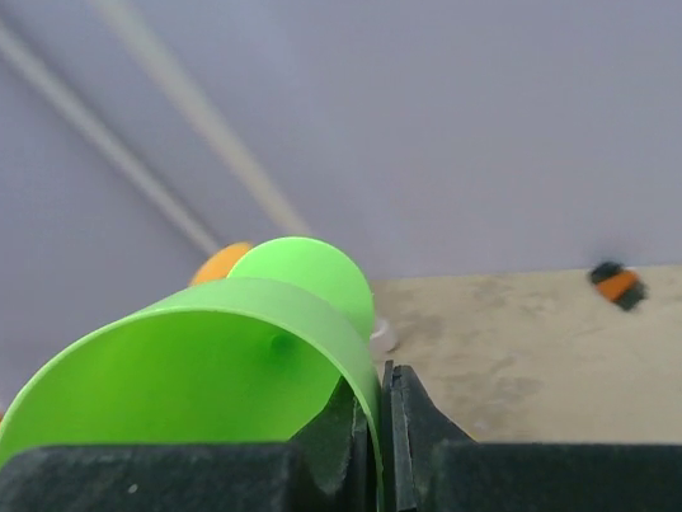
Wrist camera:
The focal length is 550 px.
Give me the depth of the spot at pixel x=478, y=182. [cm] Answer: 69.4 cm from the camera.
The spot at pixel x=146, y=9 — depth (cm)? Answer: 69.4 cm.
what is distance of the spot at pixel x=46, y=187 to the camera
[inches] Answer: Looks like 32.7 in.
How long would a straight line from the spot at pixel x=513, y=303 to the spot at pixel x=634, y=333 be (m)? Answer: Roughly 0.167 m in a straight line.
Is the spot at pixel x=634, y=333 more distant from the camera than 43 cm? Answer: yes
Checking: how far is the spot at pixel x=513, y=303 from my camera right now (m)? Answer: It's roughly 0.755 m from the lens.
